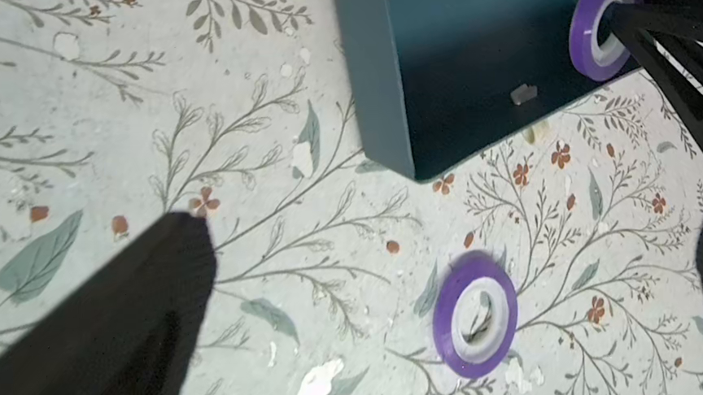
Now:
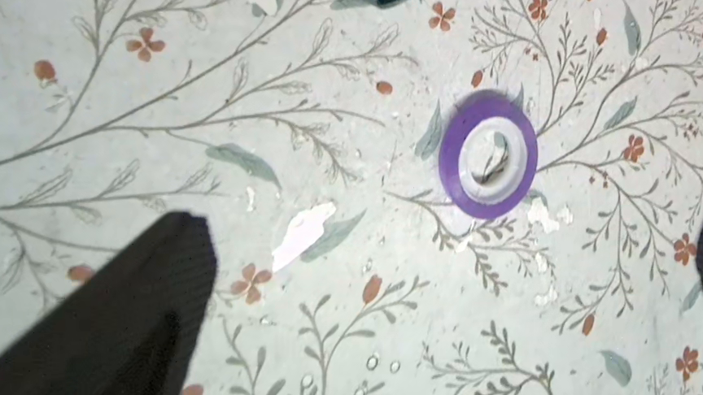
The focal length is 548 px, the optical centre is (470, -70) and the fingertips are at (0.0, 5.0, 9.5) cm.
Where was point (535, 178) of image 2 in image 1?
[514, 338]
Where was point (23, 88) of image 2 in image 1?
[100, 241]
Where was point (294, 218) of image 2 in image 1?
[307, 374]
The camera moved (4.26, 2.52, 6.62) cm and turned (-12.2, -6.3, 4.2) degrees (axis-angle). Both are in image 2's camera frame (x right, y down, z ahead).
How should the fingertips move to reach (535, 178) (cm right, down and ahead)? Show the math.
In image 1: (514, 338)
Lens distortion: small
With the camera's turn undone = (514, 338) rotated by (12.2, 6.3, -4.2) degrees = (589, 179)
Disparity in x = 589 - 535 = 54 px
Pixels from centre = 589 - 470 = 119 px
Depth = (focal length × move right - pixels from centre × move ahead) / disparity = (548 × 4.26 - 119 × 6.62) / 54 = (2334.48 - 787.78) / 54 = 1546.7 / 54 = 28.6 cm
Right of the camera ≈ 3.4 cm
Down from the camera ≈ 12.1 cm
Offset = (right, down, depth) - fingertips = (3.4, 12.1, 28.6) - (0.0, 5.0, 9.5) = (3.4, 7.1, 19.1) cm
Would closing now pinch that exact spot? no
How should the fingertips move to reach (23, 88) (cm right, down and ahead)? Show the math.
In image 1: (100, 241)
Lens distortion: small
With the camera's turn undone = (100, 241) rotated by (12.2, 6.3, -4.2) degrees = (226, 108)
Disparity in x = 226 - 23 = 203 px
Pixels from centre = 226 - 470 = -244 px
Depth = (focal length × move right - pixels from centre × move ahead) / disparity = (548 × 4.26 - (-244) × 6.62) / 203 = (2334.48 - (-1615.28)) / 203 = 3949.76 / 203 = 19.5 cm
Right of the camera ≈ -15.9 cm
Down from the camera ≈ 5.3 cm
Offset = (right, down, depth) - fingertips = (-15.9, 5.3, 19.5) - (0.0, 5.0, 9.5) = (-15.9, 0.3, 10.0) cm
Would closing now pinch that exact spot? no
